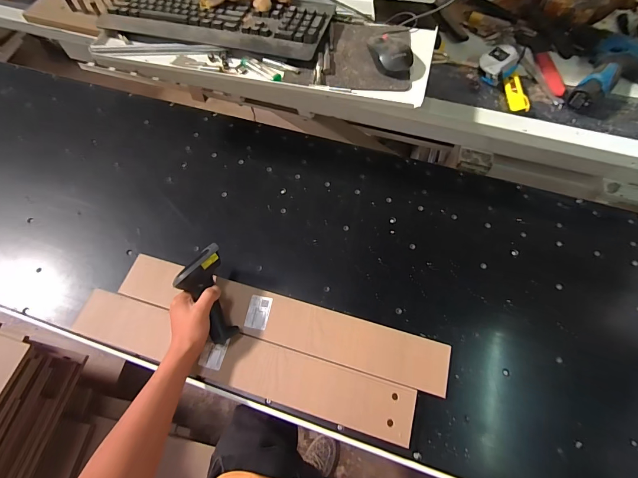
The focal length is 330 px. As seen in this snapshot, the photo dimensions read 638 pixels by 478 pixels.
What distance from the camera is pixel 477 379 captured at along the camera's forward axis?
1.912ft

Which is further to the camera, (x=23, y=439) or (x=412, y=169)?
(x=23, y=439)

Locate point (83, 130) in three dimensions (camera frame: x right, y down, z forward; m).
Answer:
(-0.592, -0.272, 0.824)

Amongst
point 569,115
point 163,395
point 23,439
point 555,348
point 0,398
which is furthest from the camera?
point 23,439

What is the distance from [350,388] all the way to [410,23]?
67.1 cm

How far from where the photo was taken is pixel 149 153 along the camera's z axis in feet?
2.646

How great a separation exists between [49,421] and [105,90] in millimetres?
1046

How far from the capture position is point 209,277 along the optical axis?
1.900ft

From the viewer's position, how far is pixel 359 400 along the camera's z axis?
552 mm

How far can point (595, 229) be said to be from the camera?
706 mm

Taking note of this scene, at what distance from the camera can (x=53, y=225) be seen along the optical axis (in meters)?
0.728

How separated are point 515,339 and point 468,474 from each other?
0.237 meters

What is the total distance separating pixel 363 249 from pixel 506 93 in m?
0.424

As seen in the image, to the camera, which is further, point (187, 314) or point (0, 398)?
point (0, 398)

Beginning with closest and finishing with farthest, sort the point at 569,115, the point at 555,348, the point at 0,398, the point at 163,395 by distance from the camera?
the point at 163,395 → the point at 555,348 → the point at 569,115 → the point at 0,398

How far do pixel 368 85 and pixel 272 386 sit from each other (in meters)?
0.537

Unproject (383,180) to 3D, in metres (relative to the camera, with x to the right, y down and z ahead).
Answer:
(0.144, -0.133, 0.767)

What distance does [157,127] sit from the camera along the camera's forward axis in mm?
843

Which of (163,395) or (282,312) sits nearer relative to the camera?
(163,395)

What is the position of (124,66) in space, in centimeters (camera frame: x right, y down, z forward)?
(-81.5, -72.3, 138.3)

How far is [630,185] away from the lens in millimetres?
1037

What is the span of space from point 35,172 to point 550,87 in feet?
3.773

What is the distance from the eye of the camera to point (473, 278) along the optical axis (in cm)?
66.3
